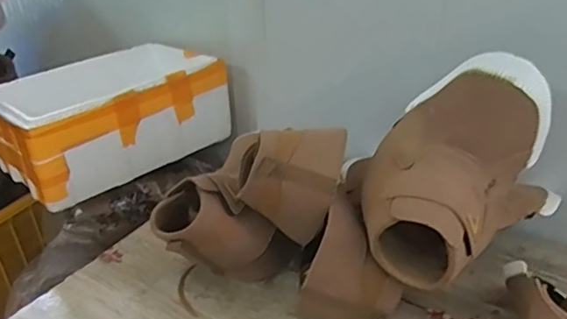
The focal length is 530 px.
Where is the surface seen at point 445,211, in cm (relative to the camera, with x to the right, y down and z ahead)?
(17.3, 5.7, 59.1)

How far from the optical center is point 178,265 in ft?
2.65

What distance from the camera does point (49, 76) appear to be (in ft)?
3.56

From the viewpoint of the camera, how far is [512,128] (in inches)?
25.44

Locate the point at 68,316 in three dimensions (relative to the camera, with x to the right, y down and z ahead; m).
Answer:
(-0.302, 0.221, 0.711)

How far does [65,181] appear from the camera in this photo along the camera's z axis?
2.886 feet

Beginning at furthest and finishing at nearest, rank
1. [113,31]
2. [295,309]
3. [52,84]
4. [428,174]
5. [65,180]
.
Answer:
[113,31]
[52,84]
[65,180]
[295,309]
[428,174]

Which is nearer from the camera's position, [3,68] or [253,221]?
[253,221]

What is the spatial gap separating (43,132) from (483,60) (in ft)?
2.10

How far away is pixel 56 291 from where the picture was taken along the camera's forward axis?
757mm

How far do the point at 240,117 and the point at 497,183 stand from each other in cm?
58.4

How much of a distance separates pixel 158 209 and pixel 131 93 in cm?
27.2

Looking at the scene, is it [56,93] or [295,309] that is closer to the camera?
[295,309]

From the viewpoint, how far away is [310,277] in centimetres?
64.0

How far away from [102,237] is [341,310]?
552 mm

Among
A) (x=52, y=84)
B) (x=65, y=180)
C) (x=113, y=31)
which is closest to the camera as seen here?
(x=65, y=180)

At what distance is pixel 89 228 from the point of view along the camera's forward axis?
0.99 m

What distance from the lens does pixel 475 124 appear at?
65.7cm

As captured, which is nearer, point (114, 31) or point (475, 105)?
point (475, 105)

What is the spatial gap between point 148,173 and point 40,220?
25.26 inches

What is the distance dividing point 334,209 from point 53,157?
482 mm

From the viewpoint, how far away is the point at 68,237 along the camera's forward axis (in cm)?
96.4

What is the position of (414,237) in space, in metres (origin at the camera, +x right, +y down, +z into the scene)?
(0.162, 0.098, 0.681)
